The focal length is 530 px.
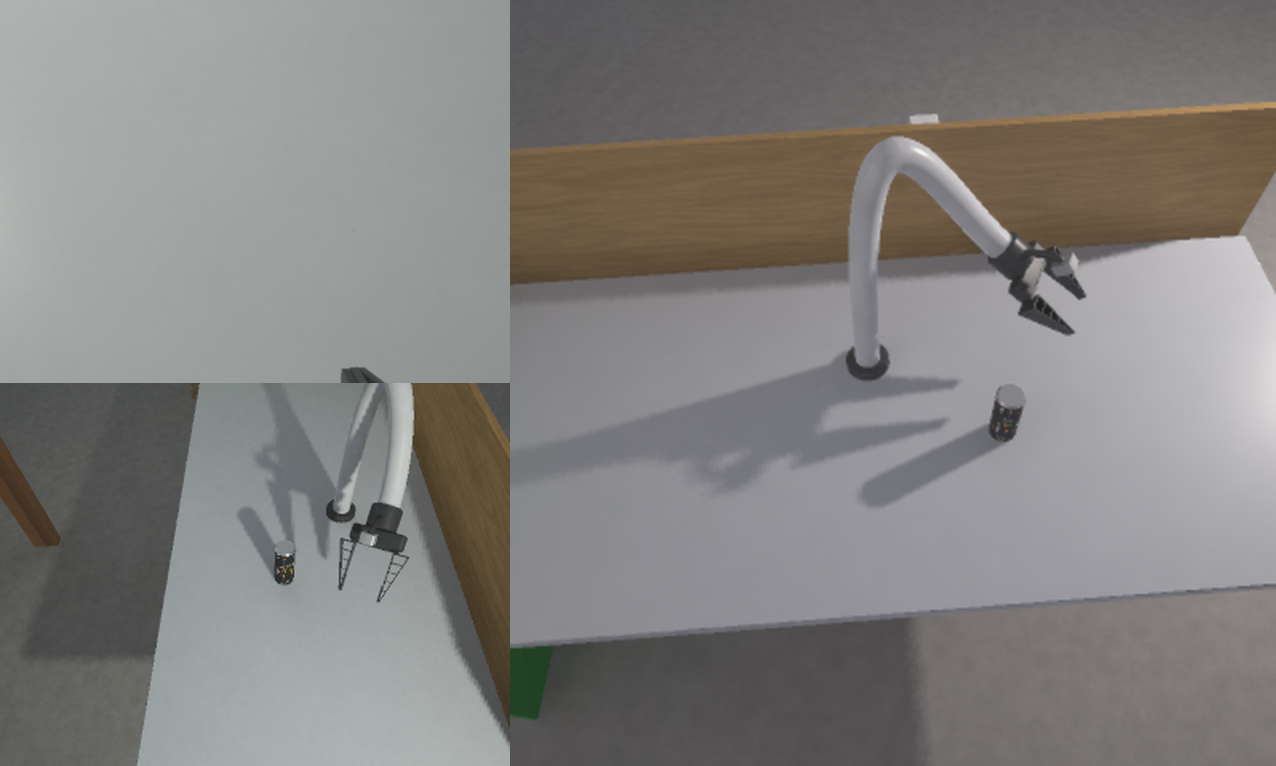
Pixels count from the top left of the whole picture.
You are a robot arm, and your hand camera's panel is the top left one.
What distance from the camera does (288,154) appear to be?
36.3 cm

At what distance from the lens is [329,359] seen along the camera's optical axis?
0.898ft

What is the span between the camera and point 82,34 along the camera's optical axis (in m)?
0.455

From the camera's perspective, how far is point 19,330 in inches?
11.08

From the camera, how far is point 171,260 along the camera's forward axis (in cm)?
31.1

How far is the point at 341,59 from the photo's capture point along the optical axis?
42.8cm

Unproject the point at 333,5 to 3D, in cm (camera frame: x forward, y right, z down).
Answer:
(47.4, 6.6, -16.0)

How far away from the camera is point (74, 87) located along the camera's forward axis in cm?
41.0

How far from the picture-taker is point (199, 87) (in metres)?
0.408

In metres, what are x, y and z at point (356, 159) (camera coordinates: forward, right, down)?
(0.361, 0.067, -0.021)

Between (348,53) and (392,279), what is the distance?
202mm

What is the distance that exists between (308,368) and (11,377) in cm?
15.4

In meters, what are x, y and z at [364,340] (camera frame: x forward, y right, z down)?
(0.280, 0.056, 0.077)

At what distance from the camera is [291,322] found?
0.287m
